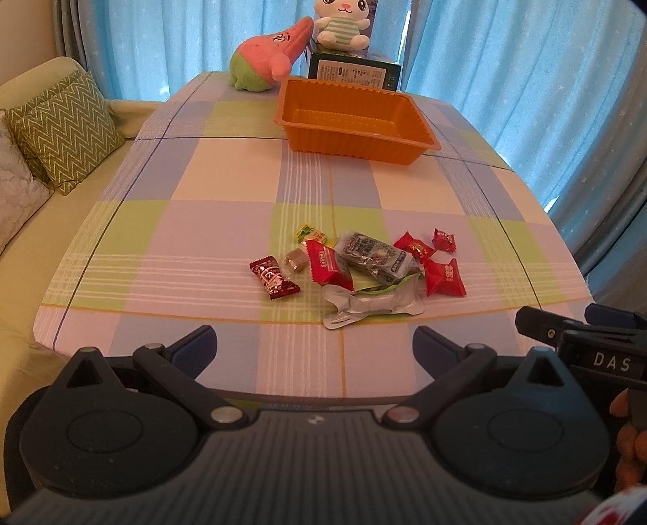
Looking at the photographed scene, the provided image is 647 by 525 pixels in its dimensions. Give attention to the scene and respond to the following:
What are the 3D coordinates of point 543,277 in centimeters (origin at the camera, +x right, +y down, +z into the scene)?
(35.2, 3.4, 37.0)

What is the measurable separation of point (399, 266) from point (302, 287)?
4.10 inches

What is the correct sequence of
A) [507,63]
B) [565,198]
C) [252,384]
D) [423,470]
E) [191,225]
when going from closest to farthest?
[423,470] → [252,384] → [191,225] → [507,63] → [565,198]

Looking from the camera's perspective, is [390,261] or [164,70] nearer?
[390,261]

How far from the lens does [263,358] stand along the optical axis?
0.26 m

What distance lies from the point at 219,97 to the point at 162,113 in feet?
0.46

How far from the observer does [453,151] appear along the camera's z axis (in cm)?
57.5

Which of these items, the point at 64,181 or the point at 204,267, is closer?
the point at 204,267

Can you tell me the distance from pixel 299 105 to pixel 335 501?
63.3 cm

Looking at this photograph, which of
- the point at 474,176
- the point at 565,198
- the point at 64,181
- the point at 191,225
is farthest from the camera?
the point at 565,198

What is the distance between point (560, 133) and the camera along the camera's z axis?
0.75 metres

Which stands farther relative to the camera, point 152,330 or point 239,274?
point 239,274

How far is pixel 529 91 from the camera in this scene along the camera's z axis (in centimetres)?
72.7

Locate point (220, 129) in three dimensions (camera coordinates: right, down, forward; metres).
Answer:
(-0.175, -0.232, 0.504)

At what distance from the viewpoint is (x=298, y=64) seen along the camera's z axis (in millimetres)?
776

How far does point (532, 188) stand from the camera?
3.089 feet

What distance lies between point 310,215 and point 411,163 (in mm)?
234

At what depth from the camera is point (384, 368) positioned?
0.26m

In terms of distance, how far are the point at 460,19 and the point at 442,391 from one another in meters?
1.05

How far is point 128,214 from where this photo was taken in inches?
13.54

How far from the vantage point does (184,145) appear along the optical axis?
45.9 cm

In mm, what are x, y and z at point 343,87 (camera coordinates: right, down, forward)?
(55, -339, 542)

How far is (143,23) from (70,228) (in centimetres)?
86.5
